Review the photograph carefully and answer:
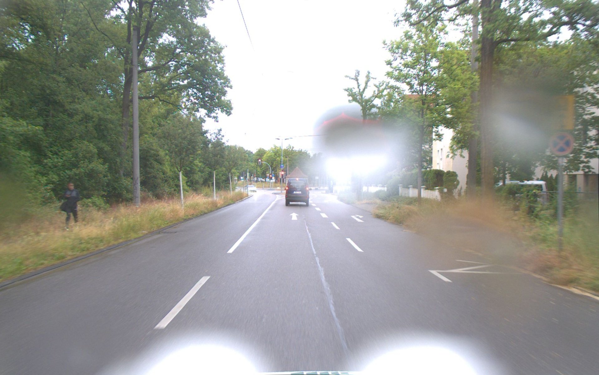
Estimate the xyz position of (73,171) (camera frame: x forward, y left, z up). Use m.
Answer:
(26.73, 12.26, 0.68)

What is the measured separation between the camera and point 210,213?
2824 cm

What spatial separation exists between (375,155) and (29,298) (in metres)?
35.5

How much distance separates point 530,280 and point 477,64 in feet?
27.4

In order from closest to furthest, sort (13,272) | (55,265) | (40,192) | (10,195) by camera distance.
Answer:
(13,272) < (55,265) < (10,195) < (40,192)

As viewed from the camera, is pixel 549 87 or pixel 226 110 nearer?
pixel 549 87

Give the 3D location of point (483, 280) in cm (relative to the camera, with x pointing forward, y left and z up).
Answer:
(884, -314, -161)

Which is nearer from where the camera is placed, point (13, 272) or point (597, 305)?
point (597, 305)

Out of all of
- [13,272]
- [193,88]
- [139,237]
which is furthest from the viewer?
[193,88]

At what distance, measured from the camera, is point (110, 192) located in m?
32.0

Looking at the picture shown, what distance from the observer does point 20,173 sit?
2081cm

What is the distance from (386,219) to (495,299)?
1614cm

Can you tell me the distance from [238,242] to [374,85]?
3419cm

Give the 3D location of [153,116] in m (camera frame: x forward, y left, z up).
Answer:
(58.64, 17.61, 7.51)

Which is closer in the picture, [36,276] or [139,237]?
[36,276]

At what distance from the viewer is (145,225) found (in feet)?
57.1

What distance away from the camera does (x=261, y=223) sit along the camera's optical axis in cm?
2045

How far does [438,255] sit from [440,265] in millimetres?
1549

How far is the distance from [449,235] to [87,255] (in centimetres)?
987

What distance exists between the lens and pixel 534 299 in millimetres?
7332

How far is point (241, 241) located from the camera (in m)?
14.4

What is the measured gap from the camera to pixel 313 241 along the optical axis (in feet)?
47.1

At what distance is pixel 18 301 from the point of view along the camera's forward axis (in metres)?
7.15
